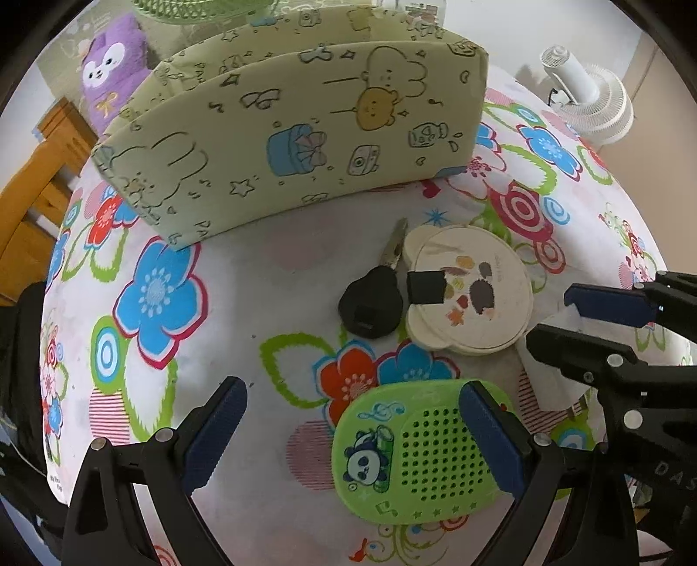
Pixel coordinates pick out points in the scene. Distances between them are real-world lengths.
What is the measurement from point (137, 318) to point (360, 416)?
154mm

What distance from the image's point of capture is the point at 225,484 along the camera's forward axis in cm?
10.6

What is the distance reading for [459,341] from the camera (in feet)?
0.392

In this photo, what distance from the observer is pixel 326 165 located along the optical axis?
12.4 cm

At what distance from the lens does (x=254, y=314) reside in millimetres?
136

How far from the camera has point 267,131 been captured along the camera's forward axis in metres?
0.094

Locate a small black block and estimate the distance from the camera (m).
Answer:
(427, 287), 0.129 m

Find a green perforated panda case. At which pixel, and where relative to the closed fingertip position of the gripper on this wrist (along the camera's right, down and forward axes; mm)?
(417, 453), offset (31, 33, -24)

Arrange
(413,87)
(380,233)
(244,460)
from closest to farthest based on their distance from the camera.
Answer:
(413,87) → (244,460) → (380,233)

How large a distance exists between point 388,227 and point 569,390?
0.134m

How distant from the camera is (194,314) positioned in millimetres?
136

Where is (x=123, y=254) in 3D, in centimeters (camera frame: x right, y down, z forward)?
(-18.2, -4.0, 15.4)

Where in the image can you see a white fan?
(588,104)

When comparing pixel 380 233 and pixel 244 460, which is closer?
pixel 244 460

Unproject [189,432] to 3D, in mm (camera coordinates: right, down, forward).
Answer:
(-53, 42, 68)

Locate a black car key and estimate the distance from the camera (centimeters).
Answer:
(370, 305), 13.3 centimeters

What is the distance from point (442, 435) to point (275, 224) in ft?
0.483

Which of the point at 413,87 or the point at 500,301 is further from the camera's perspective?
the point at 500,301

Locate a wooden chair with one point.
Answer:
[38, 174]

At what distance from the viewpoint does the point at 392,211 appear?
0.154 m

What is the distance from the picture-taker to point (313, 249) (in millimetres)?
146

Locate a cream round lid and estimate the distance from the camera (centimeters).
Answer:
(474, 287), 12.8 centimeters
